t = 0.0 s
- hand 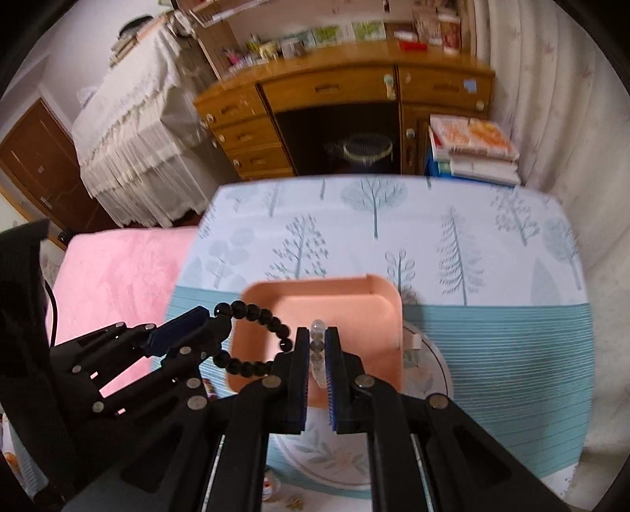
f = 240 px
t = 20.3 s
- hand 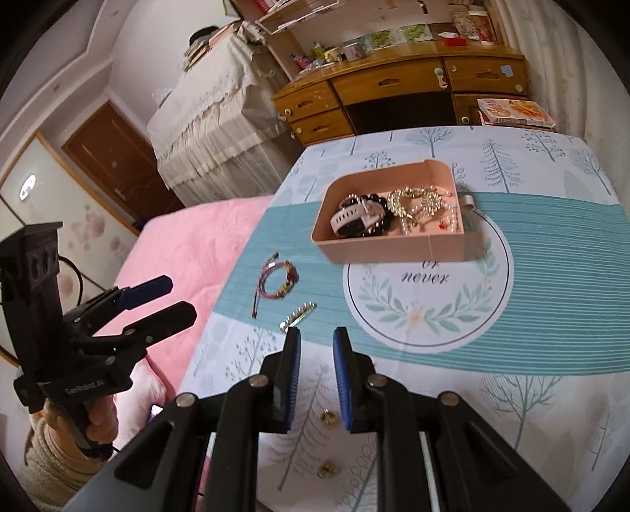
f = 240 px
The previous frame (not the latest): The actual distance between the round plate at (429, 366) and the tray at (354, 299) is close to one hundred fifteen millimetres.
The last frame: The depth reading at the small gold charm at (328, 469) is one hundred seventy-eight millimetres.
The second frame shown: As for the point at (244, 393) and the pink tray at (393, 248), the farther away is the pink tray at (393, 248).
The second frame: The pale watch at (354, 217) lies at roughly two hundred seventy-five millimetres from the camera.
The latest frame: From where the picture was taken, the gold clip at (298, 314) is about two hundred ninety-five millimetres away.
